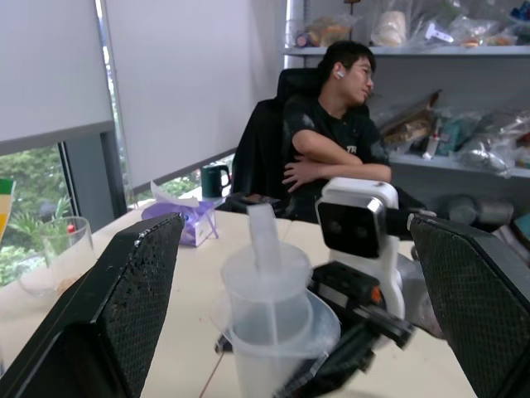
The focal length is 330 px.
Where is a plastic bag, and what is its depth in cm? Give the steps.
Position in the image: (391, 32)
Opposite edges: (378, 21), (409, 24)
Span in the image = sqrt((409 - 378)^2 + (24 - 21)^2) = 31 px
Physical span ≈ 12.2 cm
Depth = focal length * physical span / span in the image = 330 * 12.2 / 31 = 129.9 cm
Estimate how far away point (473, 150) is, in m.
1.337
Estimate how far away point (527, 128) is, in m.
1.296
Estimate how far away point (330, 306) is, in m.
0.206
